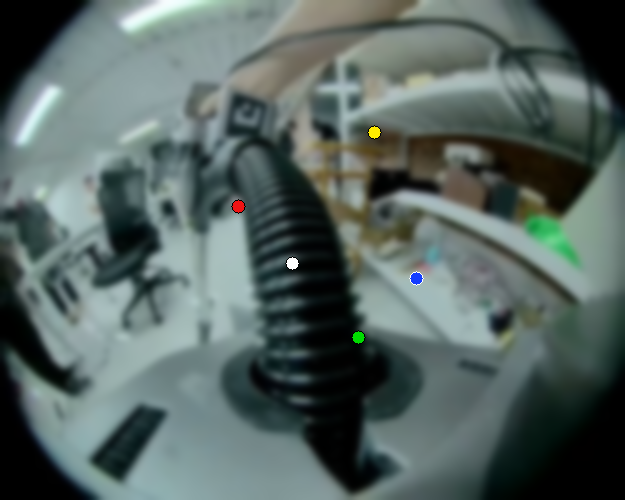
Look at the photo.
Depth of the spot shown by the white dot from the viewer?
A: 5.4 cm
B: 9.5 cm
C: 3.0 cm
A: 5.4 cm
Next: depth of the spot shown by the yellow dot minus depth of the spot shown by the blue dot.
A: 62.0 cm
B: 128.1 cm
A: 62.0 cm
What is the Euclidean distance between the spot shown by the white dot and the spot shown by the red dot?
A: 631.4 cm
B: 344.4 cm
B: 344.4 cm
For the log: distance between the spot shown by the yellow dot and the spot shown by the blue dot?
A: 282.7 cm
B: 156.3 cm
B: 156.3 cm
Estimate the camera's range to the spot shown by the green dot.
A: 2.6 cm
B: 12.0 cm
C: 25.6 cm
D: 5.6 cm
D: 5.6 cm
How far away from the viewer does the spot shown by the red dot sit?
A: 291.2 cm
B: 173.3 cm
A: 291.2 cm
